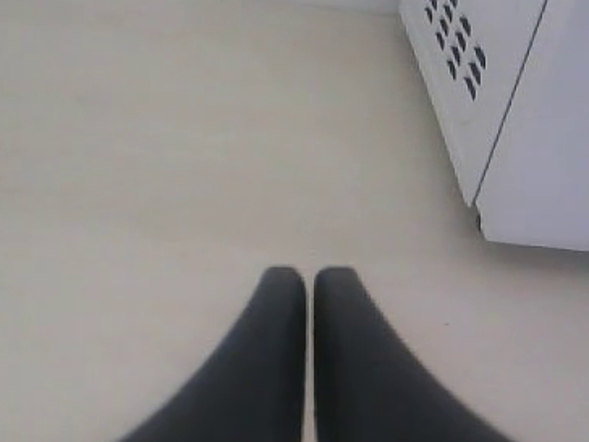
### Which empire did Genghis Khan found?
The Mongol Empire

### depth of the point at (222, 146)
About 478 mm.

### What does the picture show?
A dark two-fingered gripper points over a plain pale surface, with part of a white, box-like object with small holes at the upper right.

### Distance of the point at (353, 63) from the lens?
About 586 mm.

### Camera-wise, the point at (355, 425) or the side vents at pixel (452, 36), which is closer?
The point at (355, 425).

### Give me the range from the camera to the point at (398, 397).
About 79 mm.

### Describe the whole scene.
Most of the view is a bare, beige surface, slightly blurry. Two dark gripper fingers reach up from the bottom centre, close together. At the upper right is the corner of a white or pale grey boxy object, with rows of dark slots on one side.

